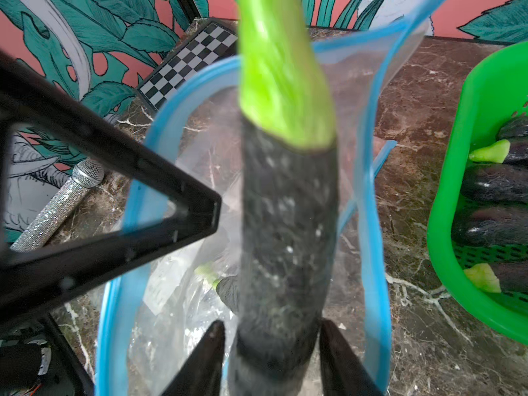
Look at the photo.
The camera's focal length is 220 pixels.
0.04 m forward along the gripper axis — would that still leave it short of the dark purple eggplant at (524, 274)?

Yes

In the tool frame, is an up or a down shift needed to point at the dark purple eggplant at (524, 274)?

Down.

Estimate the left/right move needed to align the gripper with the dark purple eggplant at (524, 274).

23.5 cm right.

